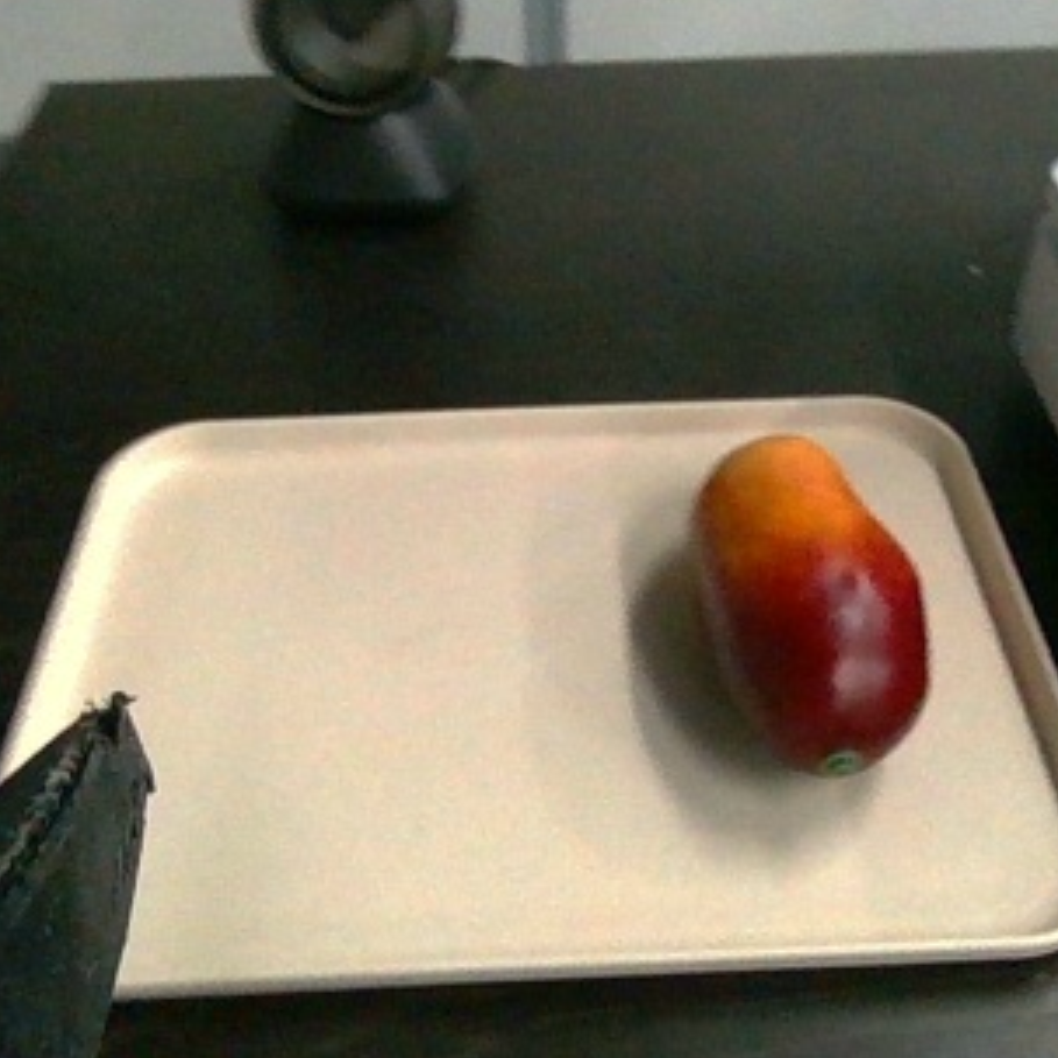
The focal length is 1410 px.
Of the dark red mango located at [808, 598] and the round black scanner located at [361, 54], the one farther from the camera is the round black scanner.
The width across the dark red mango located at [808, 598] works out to 58 millimeters.
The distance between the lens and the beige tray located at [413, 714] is 416 millimeters.
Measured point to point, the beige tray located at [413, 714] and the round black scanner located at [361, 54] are 312 millimeters apart.
